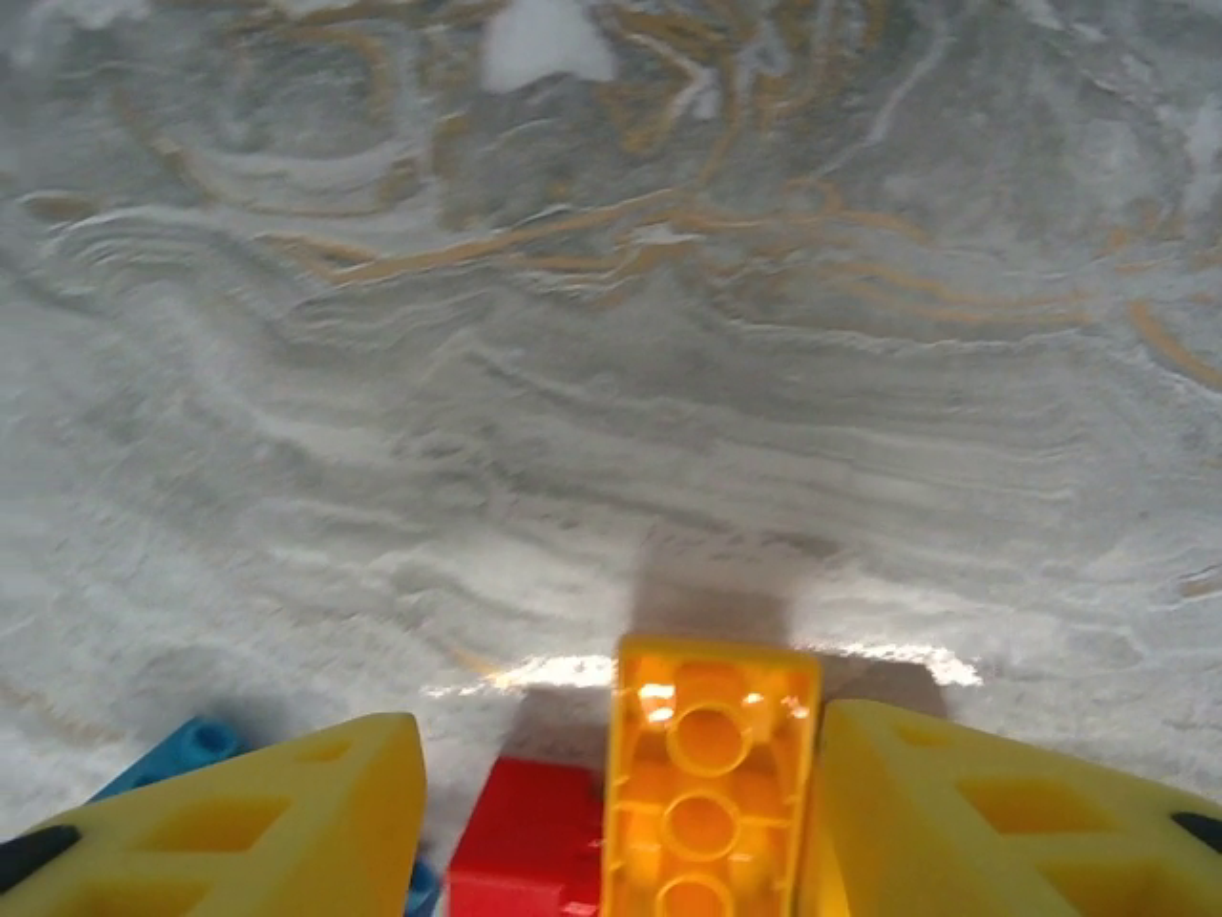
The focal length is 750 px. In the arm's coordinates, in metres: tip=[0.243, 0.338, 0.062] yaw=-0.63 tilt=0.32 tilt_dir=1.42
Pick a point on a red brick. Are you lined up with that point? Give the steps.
Red brick: at (526, 831)
Where the gripper would land: (643, 661)
Gap right in the image ≈ -0.020 m
Gap up in the image ≈ -0.033 m
Image right, in the arm's axes = (cos(yaw), sin(yaw)) = (cos(-0.63), sin(-0.63)) = (0.808, -0.589)
Image up, in the arm's axes = (-sin(yaw), cos(yaw)) = (0.589, 0.808)
Move = gap right × image right + gap up × image up = -0.020 × (0.808, -0.589) + (-0.033) × (0.589, 0.808) = (-0.036, -0.015) m
Goal = tip + move = (0.243, 0.338) + (-0.036, -0.015) = (0.207, 0.323) m
Distance to move = √((-0.036)² + (-0.015)²) = 0.039 m
Lined up (within 0.02 m)? 0.039 ≥ 0.02, so no
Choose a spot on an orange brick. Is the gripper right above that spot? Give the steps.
Orange brick: at (707, 784)
Where the gripper would land: (643, 661)
Gap right in the image ≈ 0.010 m
Gap up in the image ≈ -0.022 m
Image right, in the arm's axes = (cos(yaw), sin(yaw)) = (cos(-0.63), sin(-0.63)) = (0.808, -0.589)
Image up, in the arm's axes = (-sin(yaw), cos(yaw)) = (0.589, 0.808)
Move = gap right × image right + gap up × image up = 0.010 × (0.808, -0.589) + (-0.022) × (0.589, 0.808) = (-0.005, -0.024) m
Goal = tip + move = (0.243, 0.338) + (-0.005, -0.024) = (0.238, 0.314) m
Distance to move = √((-0.005)² + (-0.024)²) = 0.025 m
Lined up (within 0.02 m)? 0.025 ≥ 0.02, so no
